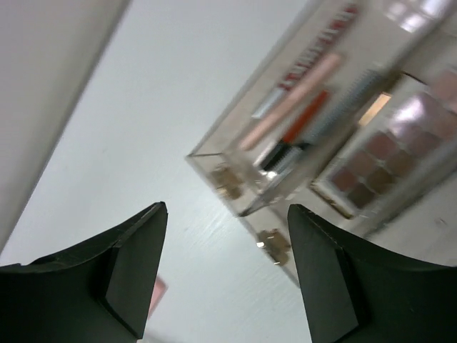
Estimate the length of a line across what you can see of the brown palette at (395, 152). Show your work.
Physical span ≈ 4.3 cm
Edge pixels: (377, 130), (411, 172)
Apparent span = √((411 - 377)² + (172 - 130)²) = 54 px
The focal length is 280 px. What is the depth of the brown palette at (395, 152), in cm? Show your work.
Depth = focal length · physical span / apparent span = 280 · 4.3 / 54 = 22.3 cm
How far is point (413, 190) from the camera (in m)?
0.243
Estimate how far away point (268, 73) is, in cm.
28.1
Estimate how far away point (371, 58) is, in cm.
24.7
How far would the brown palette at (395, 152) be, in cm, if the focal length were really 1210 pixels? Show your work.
Depth = focal length · physical span / apparent span = 1210 · 4.3 / 54 = 96.4 cm
